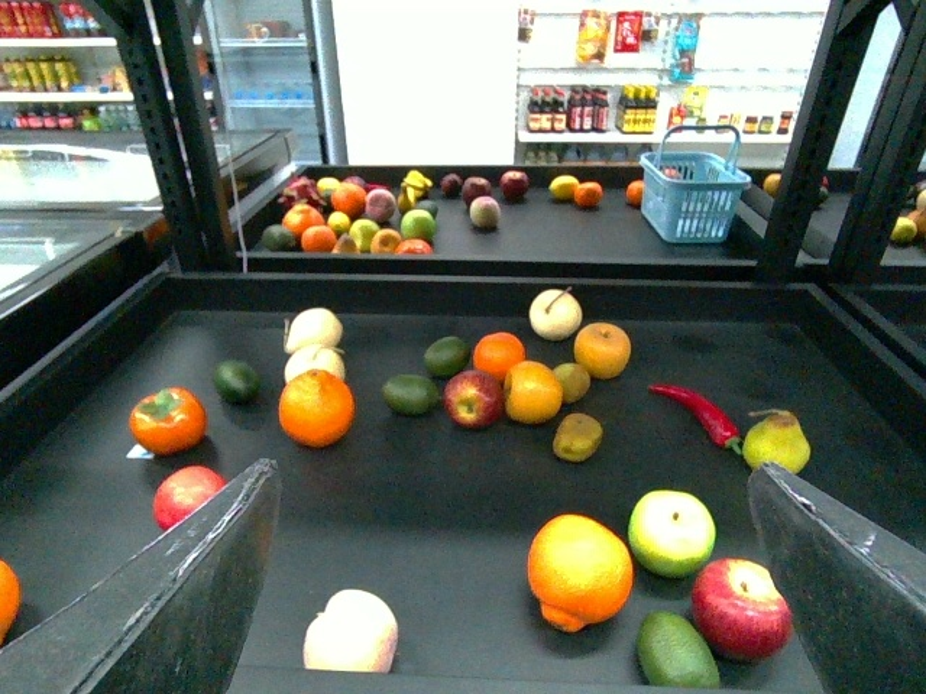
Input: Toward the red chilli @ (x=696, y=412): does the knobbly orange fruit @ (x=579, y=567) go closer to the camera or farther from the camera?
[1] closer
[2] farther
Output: 2
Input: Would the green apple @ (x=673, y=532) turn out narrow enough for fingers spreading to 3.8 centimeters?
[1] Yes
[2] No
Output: 2
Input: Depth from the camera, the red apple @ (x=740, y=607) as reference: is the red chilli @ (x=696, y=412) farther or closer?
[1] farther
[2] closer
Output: 1
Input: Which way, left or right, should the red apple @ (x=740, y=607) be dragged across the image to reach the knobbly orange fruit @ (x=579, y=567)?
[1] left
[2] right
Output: 1
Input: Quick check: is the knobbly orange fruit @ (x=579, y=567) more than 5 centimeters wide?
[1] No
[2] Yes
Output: 2
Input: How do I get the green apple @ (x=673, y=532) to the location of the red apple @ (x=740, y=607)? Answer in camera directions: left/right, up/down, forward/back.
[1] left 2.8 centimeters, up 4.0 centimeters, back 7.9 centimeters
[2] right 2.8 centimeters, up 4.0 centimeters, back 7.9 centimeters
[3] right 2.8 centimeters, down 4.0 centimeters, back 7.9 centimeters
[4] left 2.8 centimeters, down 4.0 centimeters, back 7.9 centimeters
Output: 3
